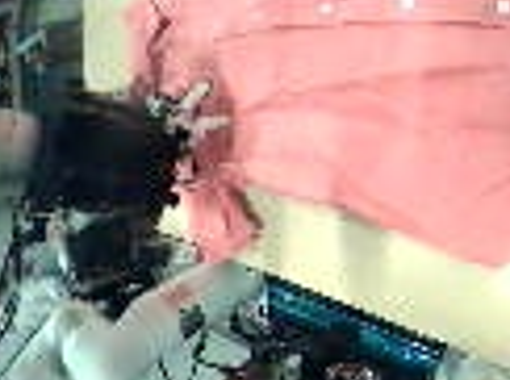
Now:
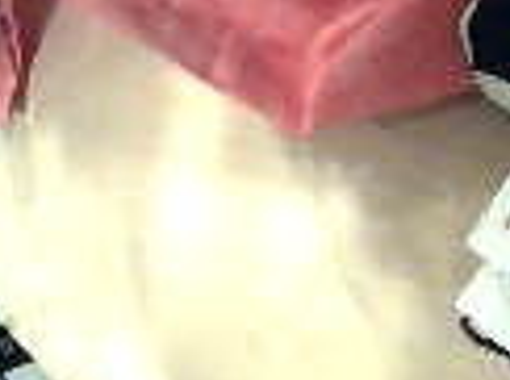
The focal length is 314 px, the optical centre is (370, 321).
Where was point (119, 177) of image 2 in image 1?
[316, 123]
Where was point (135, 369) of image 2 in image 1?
[309, 214]
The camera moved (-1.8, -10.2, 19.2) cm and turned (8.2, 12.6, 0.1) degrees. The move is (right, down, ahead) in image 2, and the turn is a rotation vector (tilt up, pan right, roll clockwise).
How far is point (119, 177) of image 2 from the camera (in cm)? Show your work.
Same point in image 1: (316, 123)
Lens distortion: too large to triangulate
Depth ~ 9.8 cm
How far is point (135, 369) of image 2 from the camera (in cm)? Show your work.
Same point in image 1: (309, 214)
Lens distortion: too large to triangulate
Depth ~ 14.9 cm
